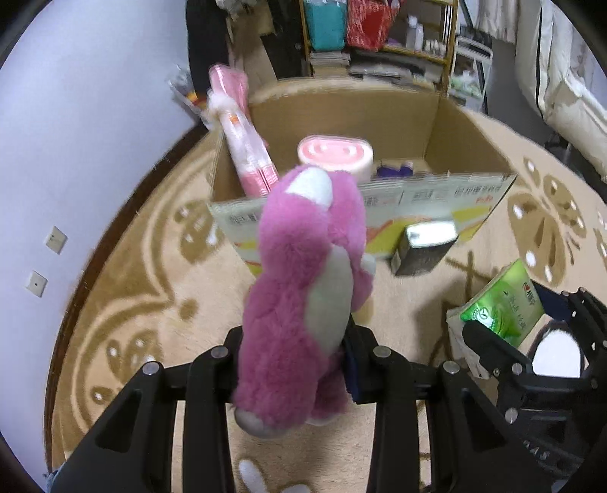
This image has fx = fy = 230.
Could you estimate how far the patterned beige carpet near (159, 303) is from the camera in centimeters? Answer: 23.7 cm
Answer this for the image: the cardboard box near (436, 125) closer to the camera than point (155, 76)? Answer: yes
What is the distance between the camera and point (367, 91) in centimeters? Answer: 20.1 cm
